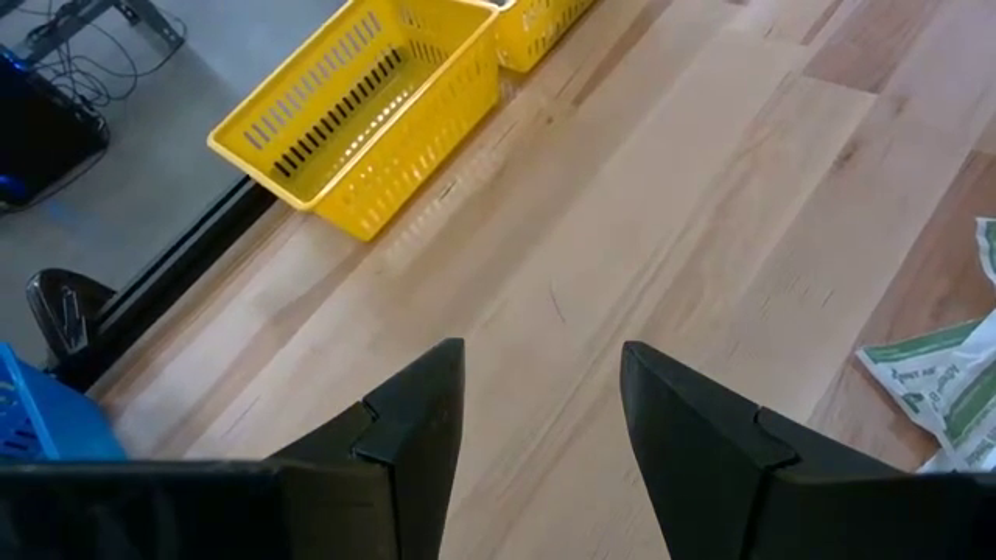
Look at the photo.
### Drag the blue bin seen at (53, 422) horizontally toward the nearest side edge of the frame. Which of its sides is at the back, left or right?
right

### Which half of a mirrored copy of this photo contains the part of the blue bin seen at (53, 422), left or right?
right

